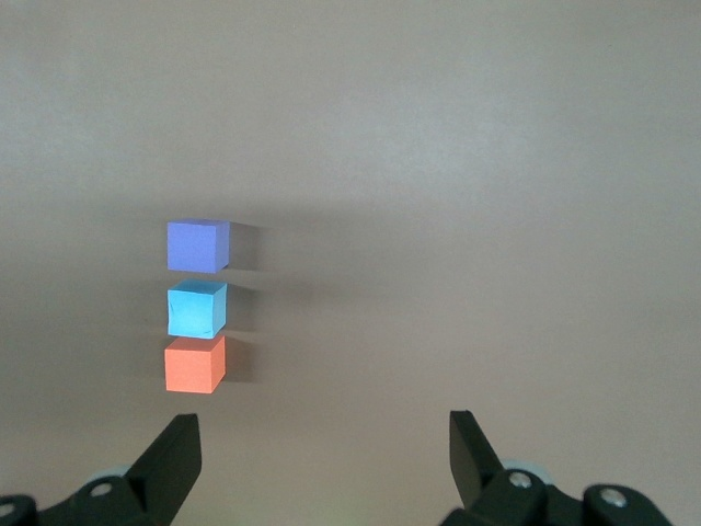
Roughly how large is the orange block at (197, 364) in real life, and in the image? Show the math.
True size ≈ 7.9 cm
Edges: (165, 364), (225, 364)
Apparent size = 225 − 165 = 60 px
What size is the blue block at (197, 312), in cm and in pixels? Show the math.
True size ≈ 7.9 cm
Edges: (197, 279), (197, 338)
Apparent size = 338 − 279 = 59 px
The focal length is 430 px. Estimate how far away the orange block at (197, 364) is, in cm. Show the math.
Distance = focal length × true size ÷ apparent size = 430 × 7.9 ÷ 60 = 56.6 cm
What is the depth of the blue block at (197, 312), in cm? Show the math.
Distance = focal length × true size ÷ apparent size = 430 × 7.9 ÷ 59 = 57.6 cm
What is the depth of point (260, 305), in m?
0.60
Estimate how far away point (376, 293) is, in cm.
59.3
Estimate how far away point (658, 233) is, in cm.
56.2
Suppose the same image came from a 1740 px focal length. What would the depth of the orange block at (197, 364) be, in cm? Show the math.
Distance = focal length × true size ÷ apparent size = 1740 × 7.9 ÷ 60 = 229.1 cm
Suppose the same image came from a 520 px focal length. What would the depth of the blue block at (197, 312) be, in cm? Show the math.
Distance = focal length × true size ÷ apparent size = 520 × 7.9 ÷ 59 = 69.6 cm
